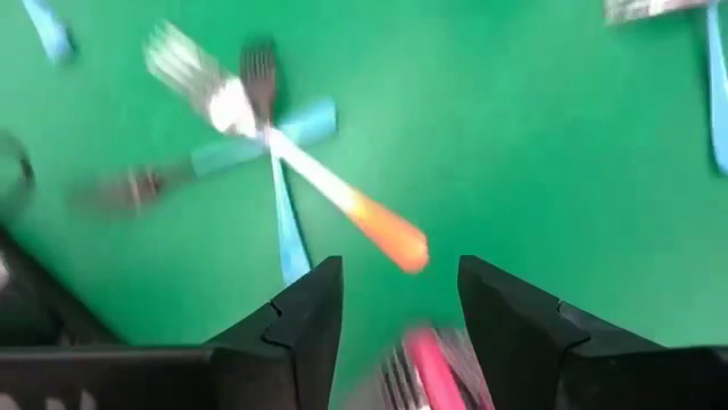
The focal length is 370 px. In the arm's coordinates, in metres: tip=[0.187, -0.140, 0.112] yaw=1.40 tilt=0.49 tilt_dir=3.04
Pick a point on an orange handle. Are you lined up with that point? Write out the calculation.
Orange handle: pixel (395, 235)
Where the gripper would land: (392, 267)
Offset right in the picture ~ 0.002 m
Offset up in the picture ~ 0.020 m
Picture right, in the arm's axes = (cos(yaw), sin(yaw)) = (cos(1.40), sin(1.40)) = (0.170, 0.985)
Picture up, in the arm's axes = (-sin(yaw), cos(yaw)) = (-0.985, 0.170)
Move = offset right * picture right + offset up * picture up = 0.002 * (0.170, 0.985) + 0.020 * (-0.985, 0.170) = (-0.019, 0.005) m
New position = tip + move = (0.187, -0.140) + (-0.019, 0.005) = (0.168, -0.135) m
Length of the move = sqrt((-0.019)**2 + 0.005**2) = 0.01965 m
Lined up (within 0.02 m)? 0.01965 < 0.02, so yes
